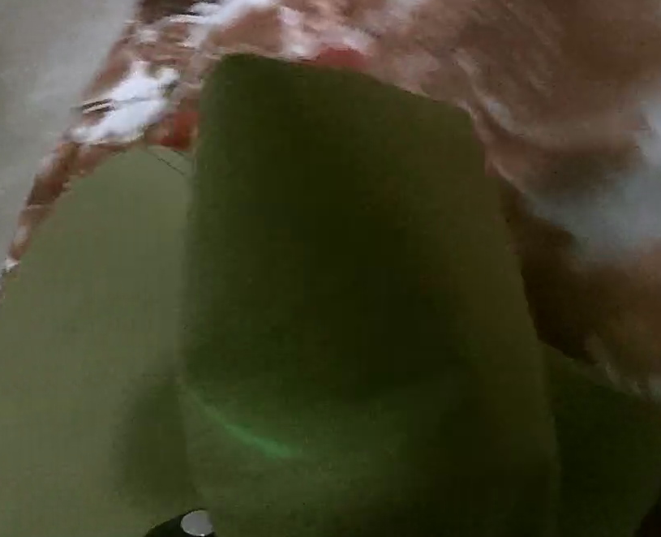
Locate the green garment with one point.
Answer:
(349,343)

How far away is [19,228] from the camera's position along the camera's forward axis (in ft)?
1.69

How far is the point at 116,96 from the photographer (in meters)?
0.51

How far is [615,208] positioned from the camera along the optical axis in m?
0.15

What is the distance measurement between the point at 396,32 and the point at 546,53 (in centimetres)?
11.6

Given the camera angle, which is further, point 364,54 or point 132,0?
point 132,0

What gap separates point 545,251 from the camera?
0.526 ft

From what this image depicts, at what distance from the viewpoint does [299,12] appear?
38.6 centimetres

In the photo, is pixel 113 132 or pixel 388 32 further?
pixel 113 132

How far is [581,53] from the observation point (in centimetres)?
18.2

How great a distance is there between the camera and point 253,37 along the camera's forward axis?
1.369 ft

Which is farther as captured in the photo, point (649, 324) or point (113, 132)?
point (113, 132)

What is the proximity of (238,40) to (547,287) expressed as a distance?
0.39 meters

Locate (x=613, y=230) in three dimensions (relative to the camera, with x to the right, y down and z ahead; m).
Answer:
(0.093, -0.014, 0.144)

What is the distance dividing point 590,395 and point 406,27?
0.24m

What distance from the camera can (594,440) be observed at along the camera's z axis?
10.8cm

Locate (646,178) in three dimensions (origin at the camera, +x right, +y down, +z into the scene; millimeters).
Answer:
(107, -33, 142)
